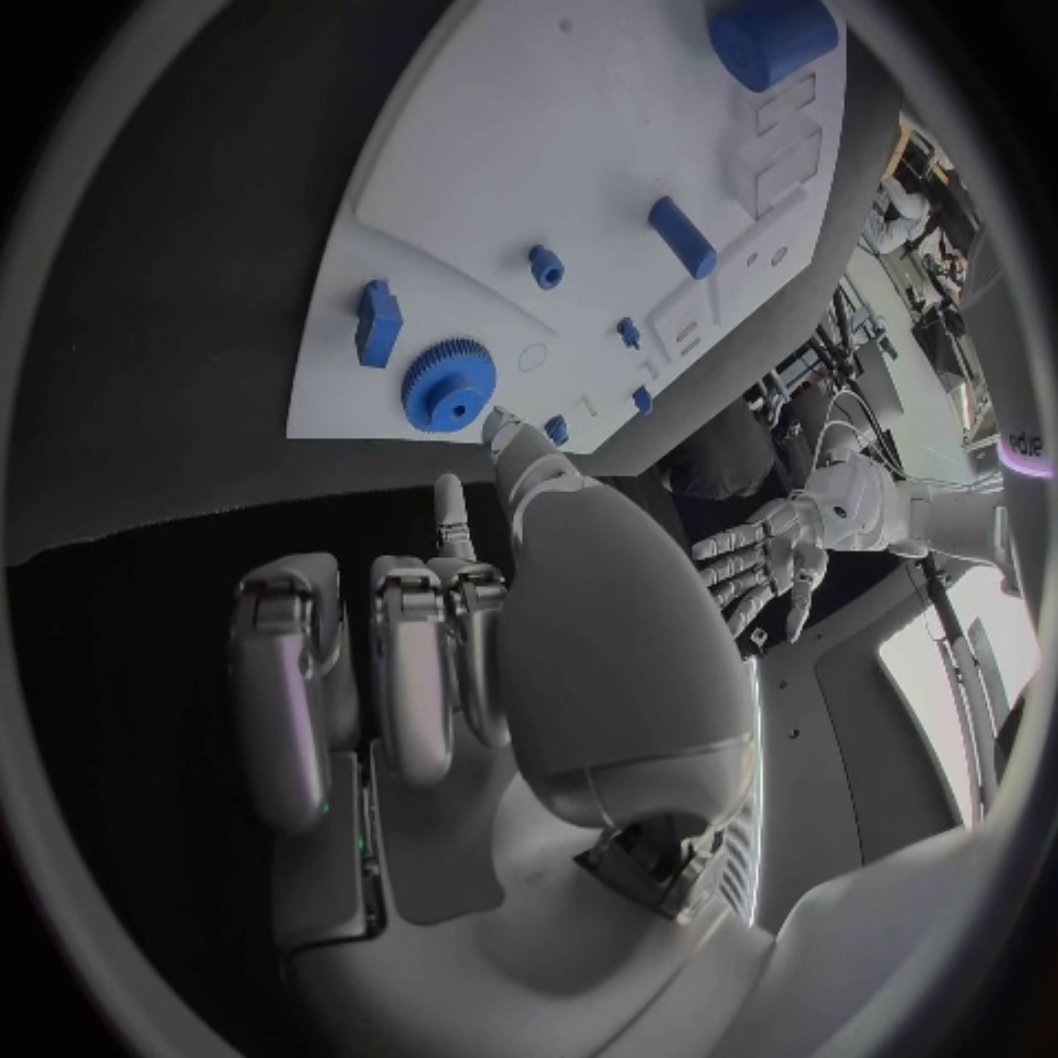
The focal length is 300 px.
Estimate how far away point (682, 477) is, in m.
1.410
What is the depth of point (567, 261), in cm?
12.0
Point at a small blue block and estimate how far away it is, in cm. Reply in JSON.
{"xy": [378, 325], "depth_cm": 9.3}
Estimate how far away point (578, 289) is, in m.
0.141
